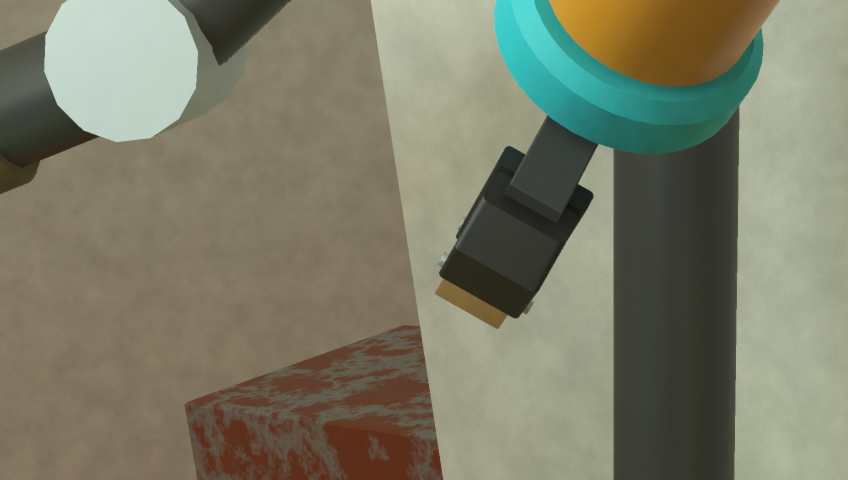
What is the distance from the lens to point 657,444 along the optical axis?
74.9 cm

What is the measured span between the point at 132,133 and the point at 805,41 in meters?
0.356

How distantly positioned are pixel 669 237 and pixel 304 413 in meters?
1.868

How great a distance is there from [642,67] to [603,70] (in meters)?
0.012

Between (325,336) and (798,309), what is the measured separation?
300.5 centimetres

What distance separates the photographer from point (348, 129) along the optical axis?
3.853 meters

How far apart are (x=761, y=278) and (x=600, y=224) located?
0.356ft

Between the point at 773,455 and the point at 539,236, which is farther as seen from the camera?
the point at 773,455

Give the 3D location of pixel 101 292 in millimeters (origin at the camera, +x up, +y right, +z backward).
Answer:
(-111, -680, -3980)

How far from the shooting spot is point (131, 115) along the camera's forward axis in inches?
29.41

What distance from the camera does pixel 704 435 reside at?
748 mm

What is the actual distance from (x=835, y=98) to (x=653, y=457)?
25.7 centimetres

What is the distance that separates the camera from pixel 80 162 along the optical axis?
154.83 inches

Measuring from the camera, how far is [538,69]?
1.758 ft

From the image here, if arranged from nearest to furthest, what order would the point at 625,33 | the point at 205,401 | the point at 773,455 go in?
the point at 625,33, the point at 773,455, the point at 205,401

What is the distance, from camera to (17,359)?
403.1 centimetres

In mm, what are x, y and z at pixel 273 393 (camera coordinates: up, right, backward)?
(-220, -215, -2705)

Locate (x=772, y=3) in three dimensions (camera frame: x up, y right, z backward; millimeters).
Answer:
(64, 95, -514)

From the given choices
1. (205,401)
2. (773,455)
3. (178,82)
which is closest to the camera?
(178,82)

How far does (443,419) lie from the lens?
1.180m

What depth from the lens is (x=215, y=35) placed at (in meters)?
0.752

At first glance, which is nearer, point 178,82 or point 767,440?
point 178,82

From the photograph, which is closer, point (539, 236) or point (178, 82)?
point (539, 236)
